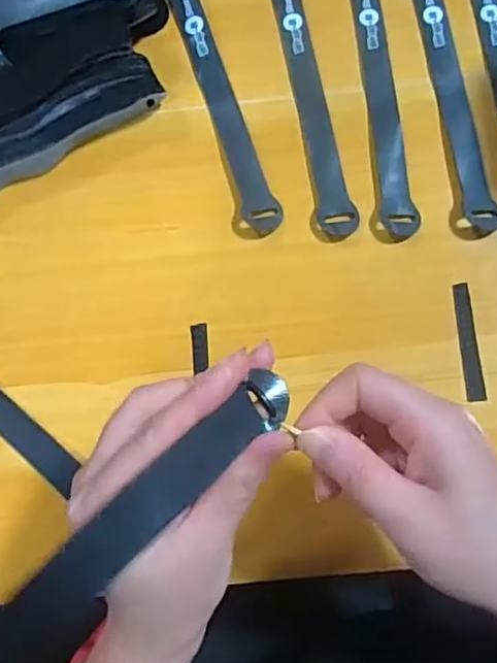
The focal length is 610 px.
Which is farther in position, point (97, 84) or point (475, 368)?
point (97, 84)

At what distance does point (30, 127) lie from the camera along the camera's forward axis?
1.327ft

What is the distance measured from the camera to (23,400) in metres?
0.384

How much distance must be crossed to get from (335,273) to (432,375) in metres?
0.085

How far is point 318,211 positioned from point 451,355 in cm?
12.2

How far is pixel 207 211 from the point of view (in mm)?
395

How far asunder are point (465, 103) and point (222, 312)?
0.214m

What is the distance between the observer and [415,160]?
15.23 inches

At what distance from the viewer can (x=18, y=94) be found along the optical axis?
40.1 cm

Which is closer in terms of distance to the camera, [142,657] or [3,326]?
[142,657]

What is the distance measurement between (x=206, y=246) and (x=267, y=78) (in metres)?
0.129

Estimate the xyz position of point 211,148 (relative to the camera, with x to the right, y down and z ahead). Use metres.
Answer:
(-0.024, -0.122, 0.404)

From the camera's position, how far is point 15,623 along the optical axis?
177 millimetres

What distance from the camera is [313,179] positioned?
392mm

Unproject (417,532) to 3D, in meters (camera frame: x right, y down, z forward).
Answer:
(0.064, 0.075, 0.231)

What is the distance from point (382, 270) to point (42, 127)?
241 mm

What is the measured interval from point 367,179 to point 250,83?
109 mm

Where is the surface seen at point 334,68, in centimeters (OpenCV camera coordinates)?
(5.9, -18.1, 40.7)

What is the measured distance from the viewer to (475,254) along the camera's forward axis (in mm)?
371

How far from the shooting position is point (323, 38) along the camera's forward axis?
414 millimetres

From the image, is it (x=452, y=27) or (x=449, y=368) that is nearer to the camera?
(x=449, y=368)

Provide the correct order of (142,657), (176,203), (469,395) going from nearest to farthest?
(142,657)
(469,395)
(176,203)

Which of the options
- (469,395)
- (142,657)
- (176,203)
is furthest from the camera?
(176,203)
